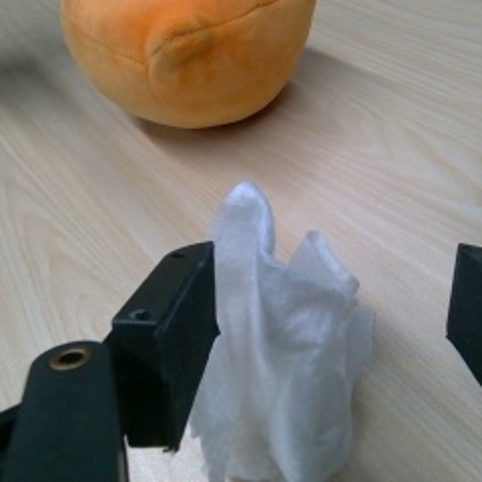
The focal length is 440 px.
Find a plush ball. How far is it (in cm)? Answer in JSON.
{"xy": [189, 59], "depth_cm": 20.6}
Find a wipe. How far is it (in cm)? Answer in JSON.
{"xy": [272, 422], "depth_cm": 12.5}
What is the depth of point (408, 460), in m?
0.143
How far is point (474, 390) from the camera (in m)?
0.153
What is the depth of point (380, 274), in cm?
18.9
